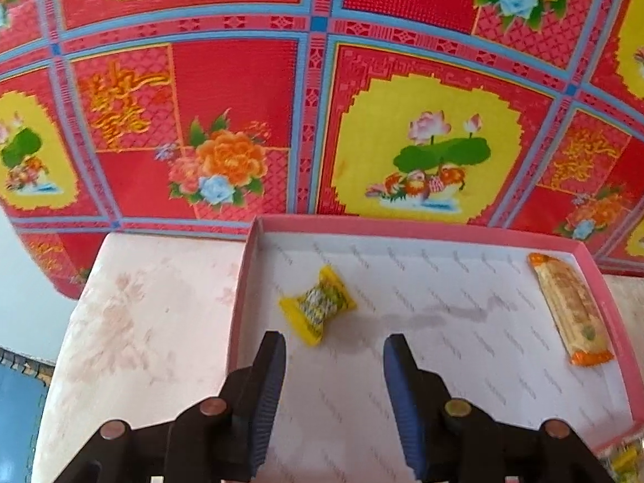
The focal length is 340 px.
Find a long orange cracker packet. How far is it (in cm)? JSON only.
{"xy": [570, 314], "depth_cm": 20.8}
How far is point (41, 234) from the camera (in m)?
0.229
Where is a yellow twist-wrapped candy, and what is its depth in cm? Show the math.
Position in the image: (316, 304)
Edge pixels: (290, 327), (345, 287)
Apparent size = √((345 - 290)² + (327 - 287)²) = 68 px
Actual size ≈ 4.2 cm
Distance from the camera = focal length · actual size / apparent size = 340 · 4.2 / 68 = 21.0 cm
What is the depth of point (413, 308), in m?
0.221
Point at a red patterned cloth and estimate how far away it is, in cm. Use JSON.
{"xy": [322, 43], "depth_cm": 14.1}
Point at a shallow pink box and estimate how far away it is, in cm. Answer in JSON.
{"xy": [242, 319], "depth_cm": 18.2}
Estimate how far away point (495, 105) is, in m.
0.164
